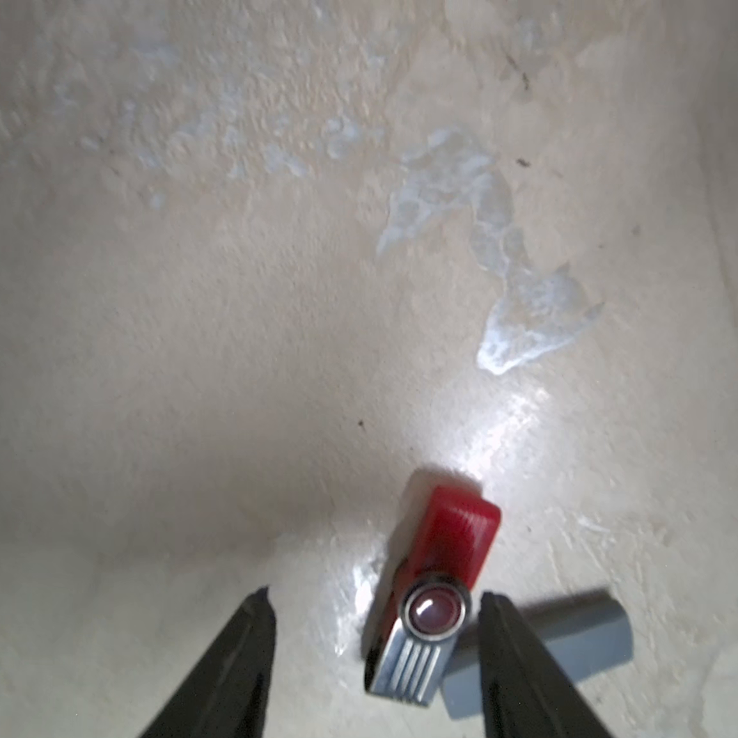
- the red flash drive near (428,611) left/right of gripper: Right
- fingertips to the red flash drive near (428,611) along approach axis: 0.5 cm
